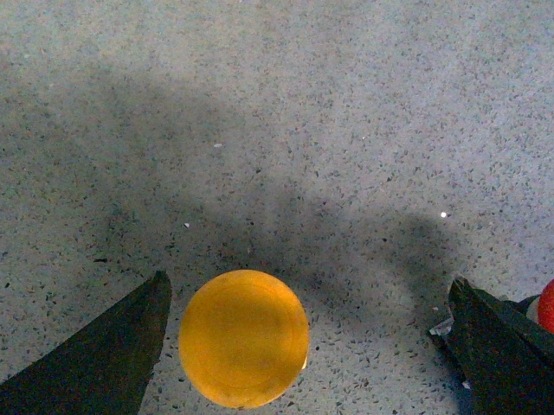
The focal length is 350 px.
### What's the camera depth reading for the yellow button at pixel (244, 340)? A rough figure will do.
9cm

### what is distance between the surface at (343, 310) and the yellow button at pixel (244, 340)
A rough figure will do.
9cm

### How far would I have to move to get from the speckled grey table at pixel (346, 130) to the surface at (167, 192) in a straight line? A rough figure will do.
12cm

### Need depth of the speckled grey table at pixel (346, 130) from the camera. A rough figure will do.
23cm

